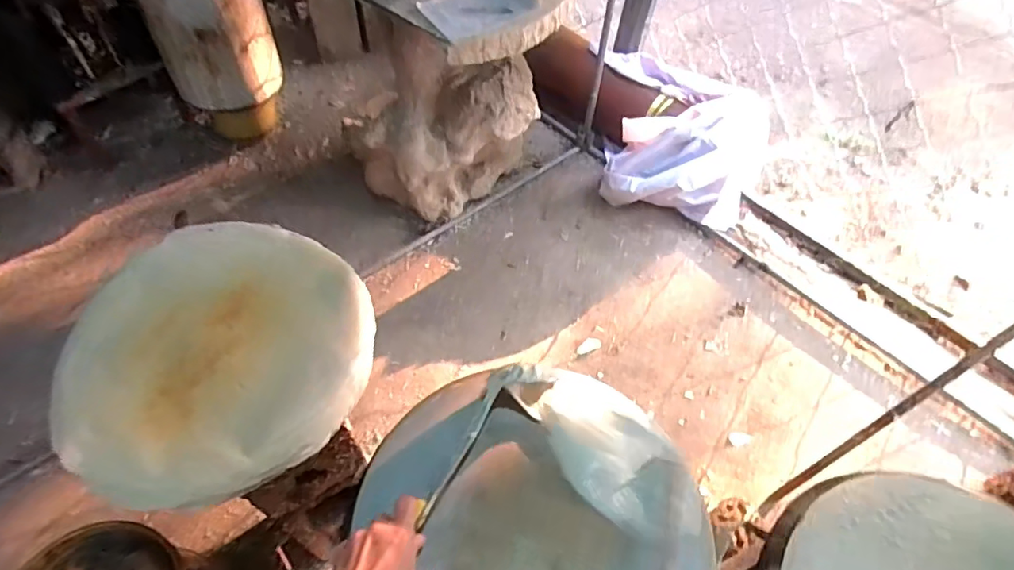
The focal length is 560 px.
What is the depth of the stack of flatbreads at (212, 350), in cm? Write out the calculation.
Opposite edges: (55, 368), (372, 366)
Actual span ≈ 40.3 cm
Span in the image = sqrt((372 - 55)^2 + (368 - 366)^2) = 317 px
Depth = focal length * actual span / span in the image = 560 * 40.3 / 317 = 71.2 cm
